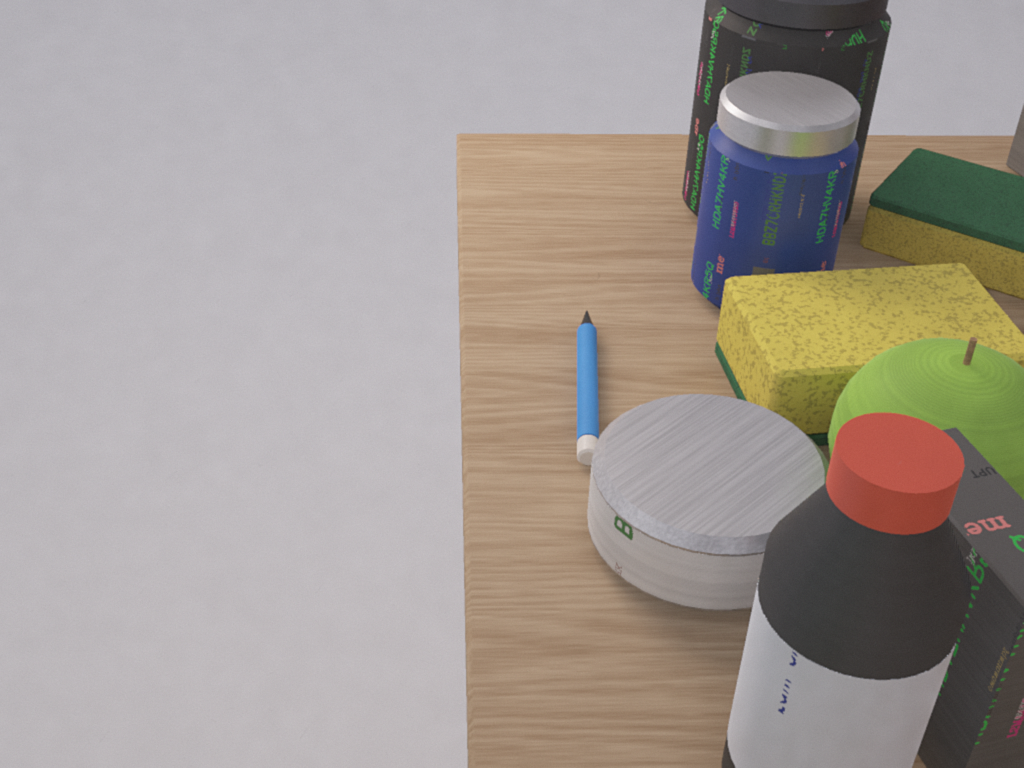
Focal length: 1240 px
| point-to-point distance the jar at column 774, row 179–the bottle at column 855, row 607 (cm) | 26 |
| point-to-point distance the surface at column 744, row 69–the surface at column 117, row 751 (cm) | 111 |
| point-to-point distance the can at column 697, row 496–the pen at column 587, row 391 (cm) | 10 |
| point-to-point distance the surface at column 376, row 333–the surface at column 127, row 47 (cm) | 135 |
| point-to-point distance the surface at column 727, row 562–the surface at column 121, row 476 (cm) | 146 |
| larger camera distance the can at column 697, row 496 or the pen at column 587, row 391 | pen |
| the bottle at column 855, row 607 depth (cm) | 30 |
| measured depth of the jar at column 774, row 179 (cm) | 52 |
